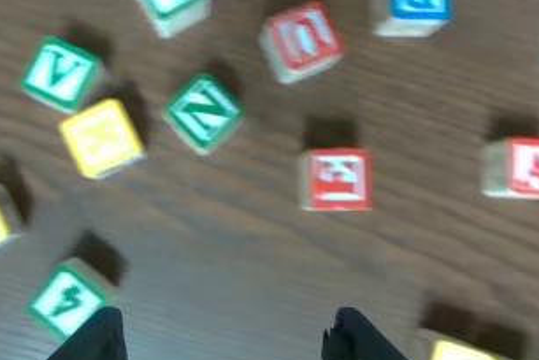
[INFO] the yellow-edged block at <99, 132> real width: 3.2 cm
